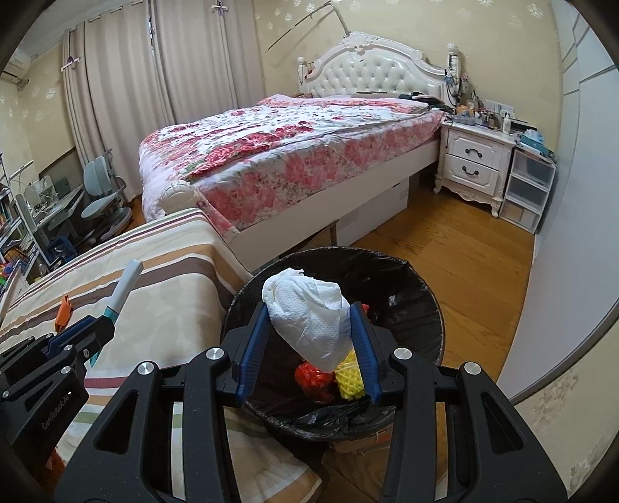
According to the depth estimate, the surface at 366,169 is 99 centimetres from the camera.
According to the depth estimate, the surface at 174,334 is 19 centimetres from the camera.
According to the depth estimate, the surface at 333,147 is 81 centimetres from the camera.
